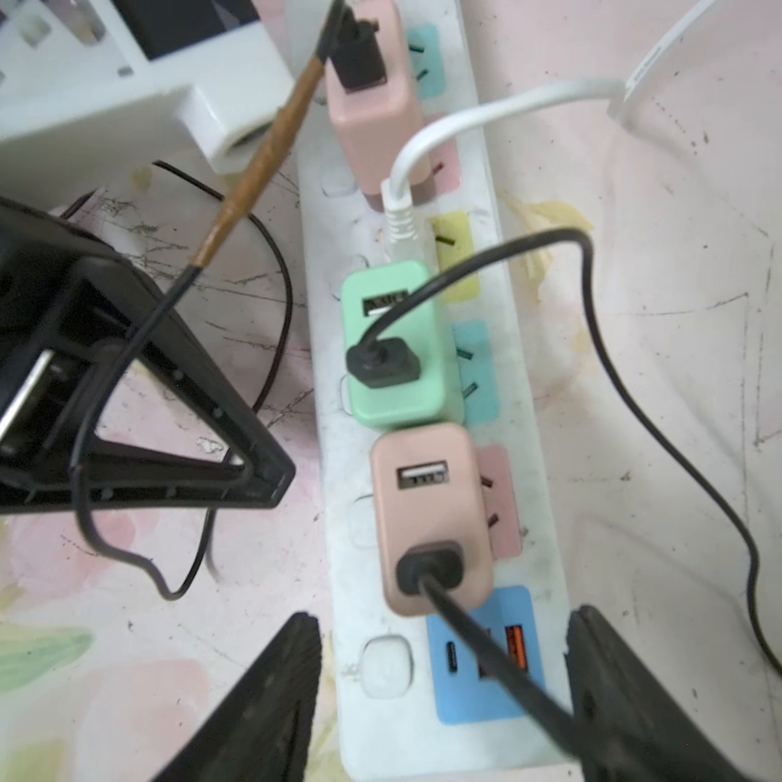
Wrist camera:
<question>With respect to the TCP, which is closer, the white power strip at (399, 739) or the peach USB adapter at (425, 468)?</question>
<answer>The peach USB adapter</answer>
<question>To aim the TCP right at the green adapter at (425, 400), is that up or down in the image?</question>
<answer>Up</answer>
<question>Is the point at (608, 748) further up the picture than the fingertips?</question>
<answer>No</answer>
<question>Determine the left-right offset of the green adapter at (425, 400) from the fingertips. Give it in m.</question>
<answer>0.004 metres left</answer>
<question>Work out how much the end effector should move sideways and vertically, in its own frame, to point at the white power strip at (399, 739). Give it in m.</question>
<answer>0.013 metres left / 0.065 metres down</answer>
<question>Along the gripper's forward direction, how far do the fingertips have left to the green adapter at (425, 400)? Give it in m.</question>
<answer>0.028 metres</answer>
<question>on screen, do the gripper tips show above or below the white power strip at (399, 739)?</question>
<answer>Above</answer>
